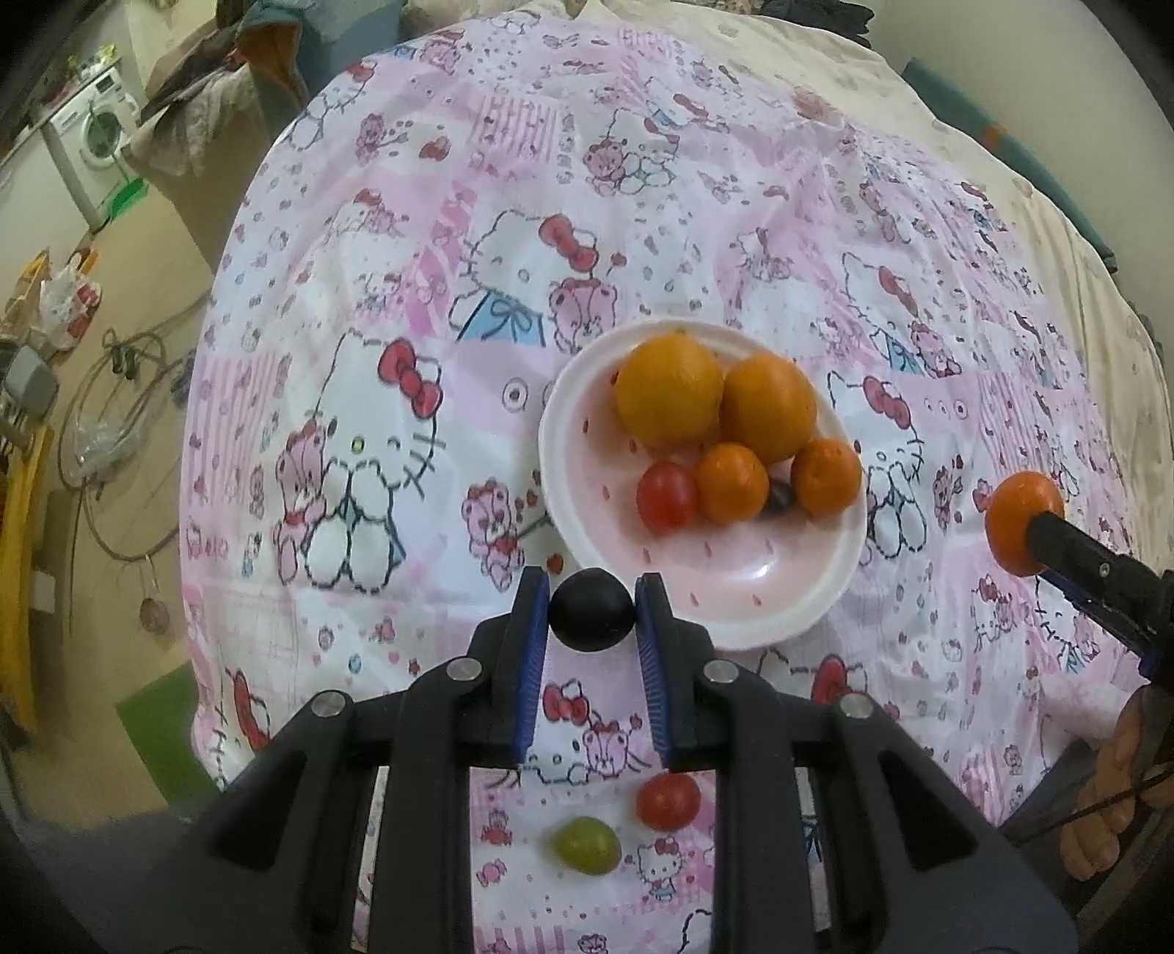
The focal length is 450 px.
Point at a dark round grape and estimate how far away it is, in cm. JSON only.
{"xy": [591, 609], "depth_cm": 11.2}
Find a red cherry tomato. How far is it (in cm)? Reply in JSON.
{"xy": [666, 497], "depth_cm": 22.1}
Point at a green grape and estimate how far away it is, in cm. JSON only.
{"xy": [585, 845], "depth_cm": 14.8}
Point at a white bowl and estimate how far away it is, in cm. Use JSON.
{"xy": [734, 587], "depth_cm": 22.8}
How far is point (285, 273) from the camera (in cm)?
25.2
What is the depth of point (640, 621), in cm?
10.9
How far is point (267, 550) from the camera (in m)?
0.189
